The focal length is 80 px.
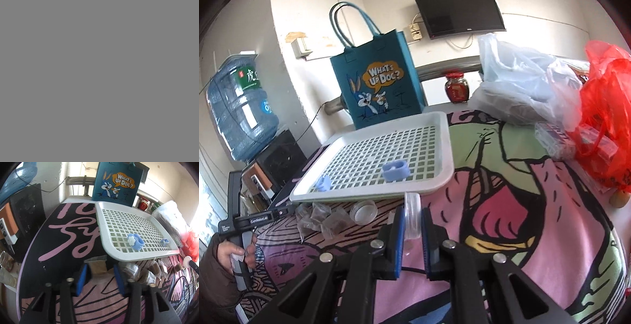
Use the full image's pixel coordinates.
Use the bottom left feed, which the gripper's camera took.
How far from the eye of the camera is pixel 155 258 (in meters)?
0.126

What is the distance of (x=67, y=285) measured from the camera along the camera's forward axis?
6.4 cm

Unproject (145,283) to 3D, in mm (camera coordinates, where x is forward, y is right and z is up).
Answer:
(110, 83, -71)

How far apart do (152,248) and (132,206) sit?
0.427 m

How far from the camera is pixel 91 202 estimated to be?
35.6 cm

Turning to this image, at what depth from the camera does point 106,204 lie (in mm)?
273

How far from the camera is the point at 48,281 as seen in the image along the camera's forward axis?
95 mm

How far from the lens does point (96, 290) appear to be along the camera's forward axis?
10.5 cm

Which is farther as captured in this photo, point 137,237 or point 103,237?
point 137,237

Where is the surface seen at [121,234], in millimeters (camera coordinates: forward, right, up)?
(187, 53, 28)

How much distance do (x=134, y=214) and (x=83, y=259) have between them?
306mm

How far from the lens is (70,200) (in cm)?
33.4

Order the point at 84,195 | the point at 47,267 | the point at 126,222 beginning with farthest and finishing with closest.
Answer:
1. the point at 84,195
2. the point at 126,222
3. the point at 47,267

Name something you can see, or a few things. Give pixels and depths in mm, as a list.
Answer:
- blue flower clip [135, 241]: 151 mm
- smaller blue clip [164, 241]: 192 mm
- white grid tray [100, 222]: 163 mm
- brown packet [98, 268]: 114 mm

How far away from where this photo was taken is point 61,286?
62mm

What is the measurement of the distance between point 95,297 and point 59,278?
0.212 feet

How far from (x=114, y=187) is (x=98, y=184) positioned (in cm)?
9.3

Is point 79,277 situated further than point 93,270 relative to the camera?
No
